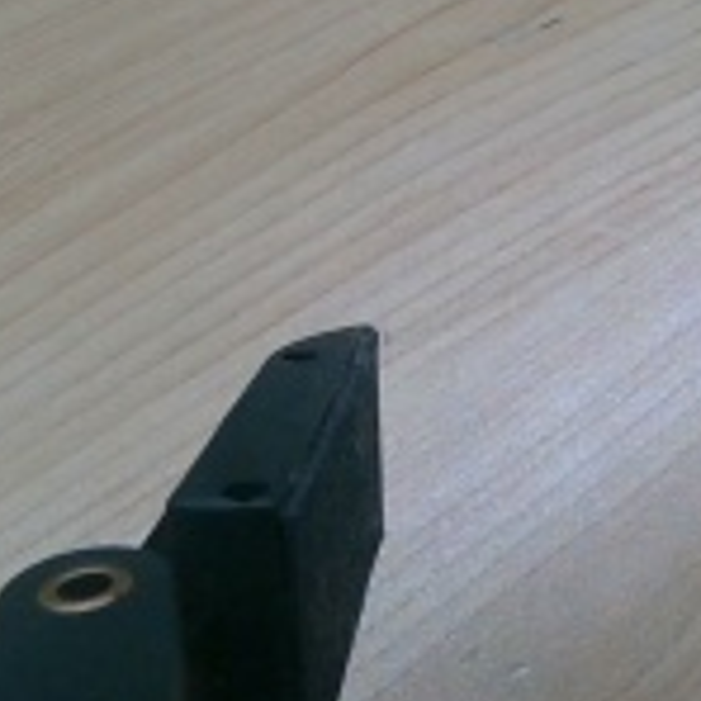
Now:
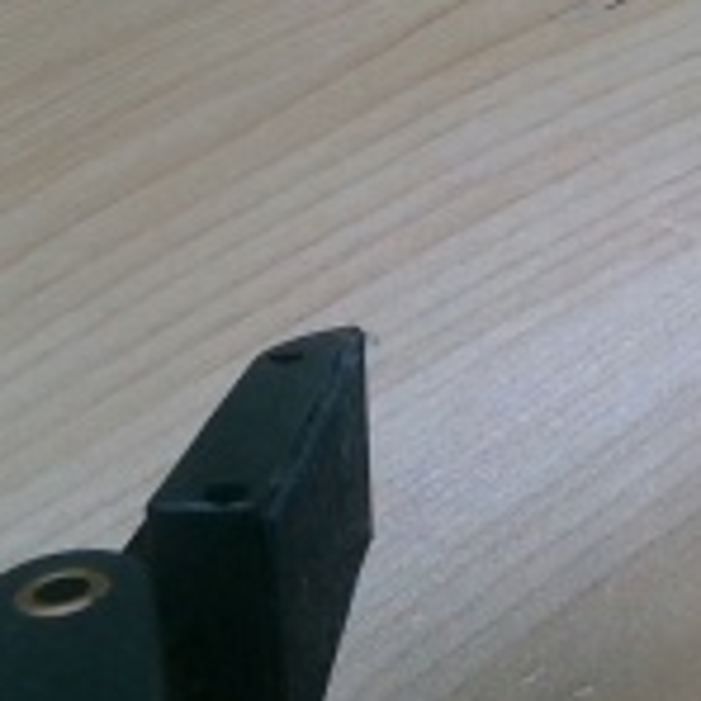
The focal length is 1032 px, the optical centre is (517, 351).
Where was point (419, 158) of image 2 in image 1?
[363, 180]
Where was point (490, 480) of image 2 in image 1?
[431, 479]
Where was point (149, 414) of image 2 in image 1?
[109, 434]
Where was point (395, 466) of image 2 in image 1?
hidden
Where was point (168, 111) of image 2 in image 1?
[125, 149]
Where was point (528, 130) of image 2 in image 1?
[466, 147]
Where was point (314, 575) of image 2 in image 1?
on the gripper
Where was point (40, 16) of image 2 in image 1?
[3, 67]
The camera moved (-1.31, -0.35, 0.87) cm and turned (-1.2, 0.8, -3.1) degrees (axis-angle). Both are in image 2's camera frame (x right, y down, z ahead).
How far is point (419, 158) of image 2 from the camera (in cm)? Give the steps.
In image 1: (363, 180)
Lens distortion: small
Corrected for the turn = (363, 180) rotated by (1.2, -0.8, 3.1) degrees = (358, 149)
Shift in x = 358 - 419 = -61 px
Pixels from centre = 358 - 517 = -159 px
Depth = (focal length * move right - pixels from centre * move ahead) / shift = (1032 * (-1.31) - (-159) * 0.87) / (-61) = (-1351.92 - (-138.33)) / (-61) = -1213.59 / (-61) = 19.9 cm
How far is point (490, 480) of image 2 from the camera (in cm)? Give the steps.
In image 1: (431, 479)
Lens distortion: small
Corrected for the turn = (431, 479) rotated by (1.2, -0.8, 3.1) degrees = (410, 452)
Shift in x = 410 - 490 = -80 px
Pixels from centre = 410 - 517 = -107 px
Depth = (focal length * move right - pixels from centre * move ahead) / shift = (1032 * (-1.31) - (-107) * 0.87) / (-80) = (-1351.92 - (-93.09)) / (-80) = -1258.83 / (-80) = 15.7 cm
